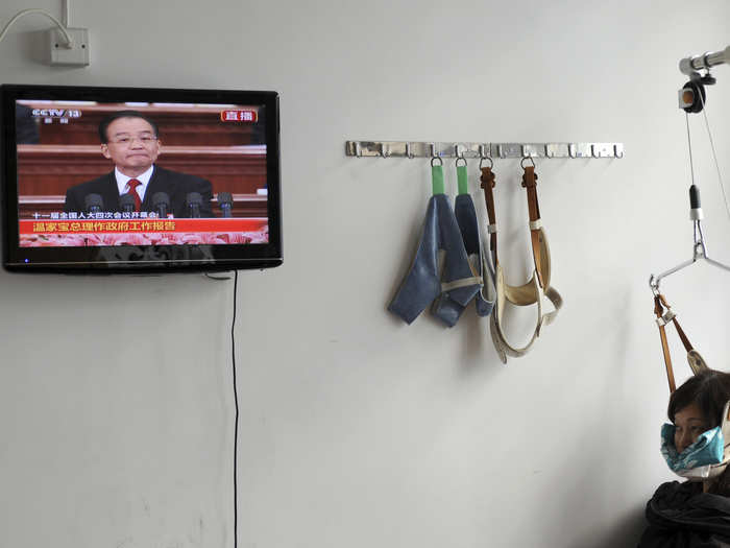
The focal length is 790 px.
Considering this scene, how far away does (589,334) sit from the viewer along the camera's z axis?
2.45 meters

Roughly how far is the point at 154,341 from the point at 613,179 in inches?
58.2

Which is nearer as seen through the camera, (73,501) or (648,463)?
(73,501)

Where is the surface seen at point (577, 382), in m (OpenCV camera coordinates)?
(0.66, 0.33, 2.42)

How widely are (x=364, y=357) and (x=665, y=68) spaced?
1363 mm

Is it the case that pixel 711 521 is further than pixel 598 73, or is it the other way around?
pixel 598 73

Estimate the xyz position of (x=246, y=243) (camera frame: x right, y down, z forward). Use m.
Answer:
(-0.30, -0.08, 1.99)

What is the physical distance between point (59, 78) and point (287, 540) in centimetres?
136

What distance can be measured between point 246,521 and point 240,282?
64cm

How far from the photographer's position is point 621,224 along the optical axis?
97.9 inches

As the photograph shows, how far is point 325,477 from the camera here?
7.16ft

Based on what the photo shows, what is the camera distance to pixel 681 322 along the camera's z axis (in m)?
2.56

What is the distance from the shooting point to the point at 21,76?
1.99 m

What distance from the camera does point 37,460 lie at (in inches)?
78.0

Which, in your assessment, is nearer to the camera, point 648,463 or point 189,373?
point 189,373

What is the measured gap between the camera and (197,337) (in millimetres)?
2098

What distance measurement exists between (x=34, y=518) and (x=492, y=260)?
4.61ft

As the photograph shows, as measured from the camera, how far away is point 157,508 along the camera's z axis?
205 cm

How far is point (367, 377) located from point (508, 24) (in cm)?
114

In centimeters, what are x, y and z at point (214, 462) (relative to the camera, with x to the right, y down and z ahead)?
(-40, 50, 210)

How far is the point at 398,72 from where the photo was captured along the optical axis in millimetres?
2264
